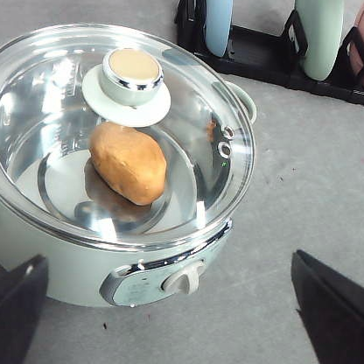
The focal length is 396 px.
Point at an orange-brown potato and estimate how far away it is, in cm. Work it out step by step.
Pixel: (129, 162)
Endpoints: (91, 137), (165, 185)
Size in pixels = √((165 − 91)² + (185 − 137)²) = 88 px
Physical size ≈ 8.6 cm
Distance from the camera = focal length × physical size / size in pixels = 396 × 8.6 / 88 = 38.7 cm
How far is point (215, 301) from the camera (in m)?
0.412
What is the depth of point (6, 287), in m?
0.101
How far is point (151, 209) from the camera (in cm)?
40.4
